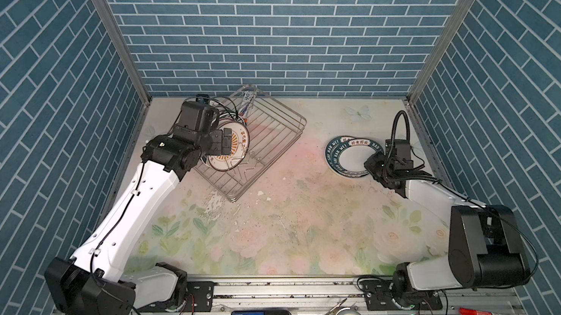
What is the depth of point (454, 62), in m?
1.011
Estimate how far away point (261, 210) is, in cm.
91.3
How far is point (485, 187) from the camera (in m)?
0.860
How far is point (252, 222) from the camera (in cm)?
88.3
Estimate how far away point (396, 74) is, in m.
1.186
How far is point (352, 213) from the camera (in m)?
0.906
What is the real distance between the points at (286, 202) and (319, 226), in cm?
12.6
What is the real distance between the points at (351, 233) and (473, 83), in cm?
62.2
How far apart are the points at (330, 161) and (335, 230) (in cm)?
23.3
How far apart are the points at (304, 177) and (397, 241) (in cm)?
34.5
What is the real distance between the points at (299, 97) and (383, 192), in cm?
52.8
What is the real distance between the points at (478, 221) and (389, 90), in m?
0.875
